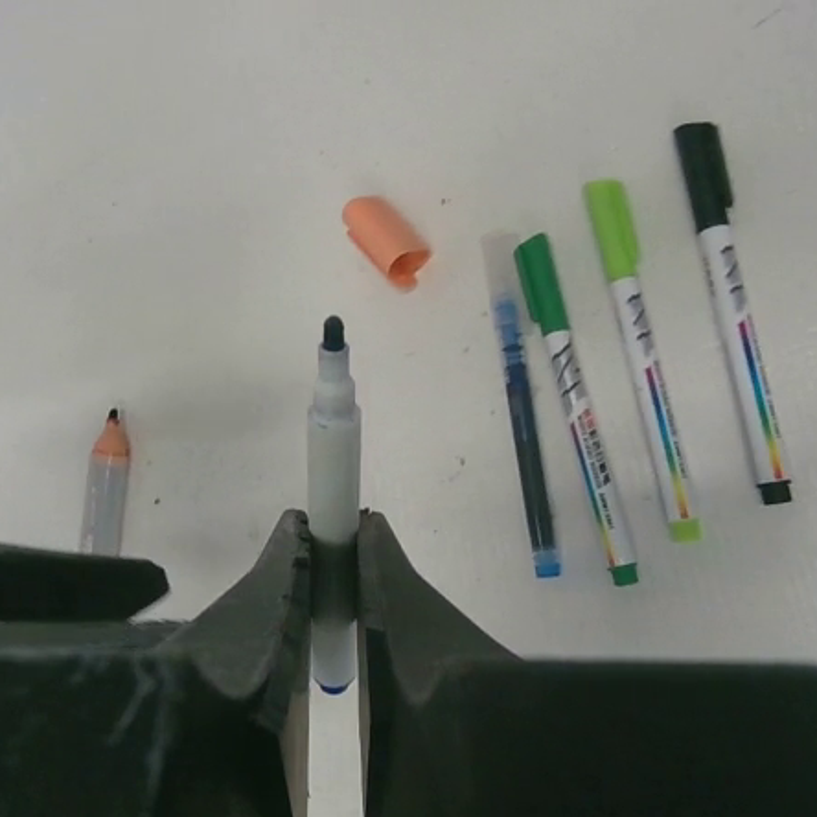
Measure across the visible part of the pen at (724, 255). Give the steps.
Physical size ≈ 13.7 cm
Endpoints: (694, 124), (781, 500)
Apparent size = √((781 - 694)² + (500 - 124)²) = 386 px
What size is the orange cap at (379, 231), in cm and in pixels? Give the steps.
Physical size ≈ 4.2 cm
Endpoints: (351, 200), (415, 271)
Apparent size = √((415 - 351)² + (271 - 200)²) = 96 px
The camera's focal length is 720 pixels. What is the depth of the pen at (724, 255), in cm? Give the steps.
Distance from the camera = focal length · physical size / apparent size = 720 · 13.7 / 386 = 25.6 cm
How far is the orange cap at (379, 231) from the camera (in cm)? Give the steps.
Distance from the camera = focal length · physical size / apparent size = 720 · 4.2 / 96 = 31.5 cm
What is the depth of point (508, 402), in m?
0.289
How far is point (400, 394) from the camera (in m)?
0.321
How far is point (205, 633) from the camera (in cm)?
8.5
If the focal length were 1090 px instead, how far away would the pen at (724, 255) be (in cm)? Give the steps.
Distance from the camera = focal length · physical size / apparent size = 1090 · 13.7 / 386 = 38.7 cm
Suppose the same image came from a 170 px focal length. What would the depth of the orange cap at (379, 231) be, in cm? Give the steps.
Distance from the camera = focal length · physical size / apparent size = 170 · 4.2 / 96 = 7.4 cm
